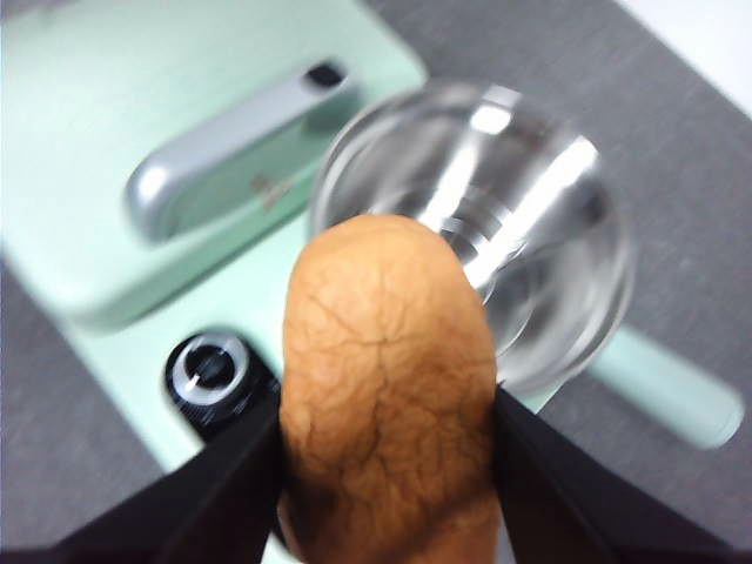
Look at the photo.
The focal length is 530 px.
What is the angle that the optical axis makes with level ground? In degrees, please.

About 66°

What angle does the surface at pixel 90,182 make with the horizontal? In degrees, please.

About 2°

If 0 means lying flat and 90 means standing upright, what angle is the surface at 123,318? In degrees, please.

About 81°

